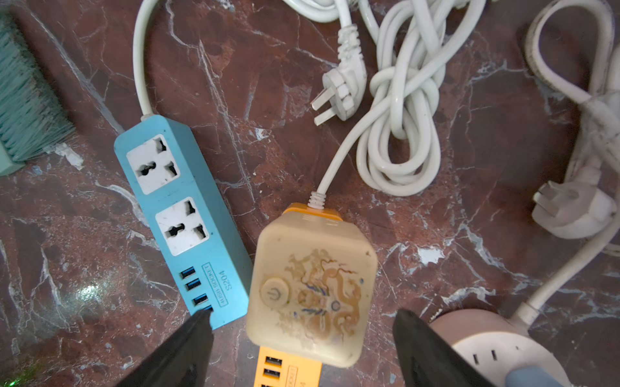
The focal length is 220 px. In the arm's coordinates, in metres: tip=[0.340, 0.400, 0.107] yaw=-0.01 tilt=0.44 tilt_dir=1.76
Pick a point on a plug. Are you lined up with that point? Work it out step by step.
Plug: at (312, 294)
Where the gripper would land: (305, 313)
Error right in the image: about 0.003 m
Error up in the image: about 0.009 m
Image right, in the arm's axes = (cos(yaw), sin(yaw)) = (cos(-0.01), sin(-0.01)) = (1.000, -0.010)
Image up, in the arm's axes = (-sin(yaw), cos(yaw)) = (0.010, 1.000)
Move = error right * image right + error up * image up = 0.003 * (1.000, -0.010) + 0.009 * (0.010, 1.000) = (0.003, 0.009) m
Goal = tip + move = (0.340, 0.400) + (0.003, 0.009) = (0.343, 0.409) m
Length of the move = sqrt(0.003^2 + 0.009^2) = 0.009 m
Lined up (within 0.02 m)? 0.009 < 0.02, so yes
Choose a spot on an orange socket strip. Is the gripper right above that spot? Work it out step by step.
Orange socket strip: at (288, 368)
Where the gripper would land: (305, 313)
Error right in the image: about -0.018 m
Error up in the image: about -0.075 m
Image right, in the arm's axes = (cos(yaw), sin(yaw)) = (cos(-0.01), sin(-0.01)) = (1.000, -0.010)
Image up, in the arm's axes = (-sin(yaw), cos(yaw)) = (0.010, 1.000)
Move = error right * image right + error up * image up = -0.018 * (1.000, -0.010) + (-0.075) * (0.010, 1.000) = (-0.019, -0.075) m
Goal = tip + move = (0.340, 0.400) + (-0.019, -0.075) = (0.321, 0.325) m
Length of the move = sqrt((-0.019)^2 + (-0.075)^2) = 0.077 m
Lined up (within 0.02 m)? 0.077 >= 0.02, so no
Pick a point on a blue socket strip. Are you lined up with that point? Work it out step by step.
Blue socket strip: at (180, 214)
Where the gripper would land: (305, 313)
Error right in the image: about -0.101 m
Error up in the image: about 0.035 m
Image right, in the arm's axes = (cos(yaw), sin(yaw)) = (cos(-0.01), sin(-0.01)) = (1.000, -0.010)
Image up, in the arm's axes = (-sin(yaw), cos(yaw)) = (0.010, 1.000)
Move = error right * image right + error up * image up = -0.101 * (1.000, -0.010) + 0.035 * (0.010, 1.000) = (-0.101, 0.036) m
Goal = tip + move = (0.340, 0.400) + (-0.101, 0.036) = (0.239, 0.436) m
Length of the move = sqrt((-0.101)^2 + 0.036^2) = 0.107 m
Lined up (within 0.02 m)? 0.107 >= 0.02, so no
